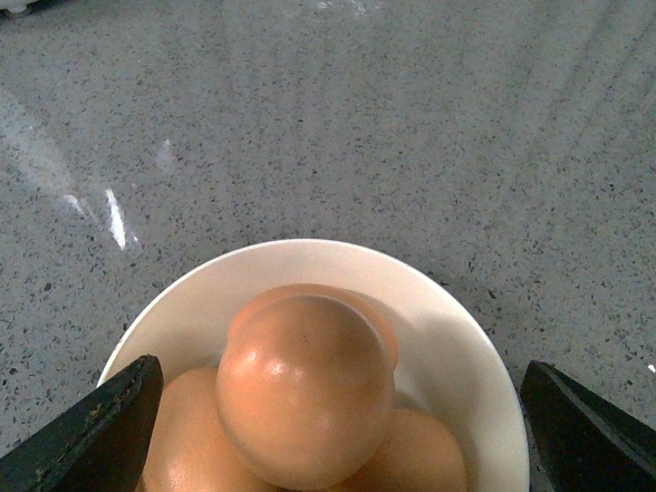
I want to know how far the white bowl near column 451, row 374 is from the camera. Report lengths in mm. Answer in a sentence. The camera sees the white bowl near column 451, row 374 at a depth of 138 millimeters.
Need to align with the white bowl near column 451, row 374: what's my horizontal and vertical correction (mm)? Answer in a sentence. The end effector points straight at the white bowl near column 451, row 374 after shifting 39 millimeters right and 27 millimeters down.
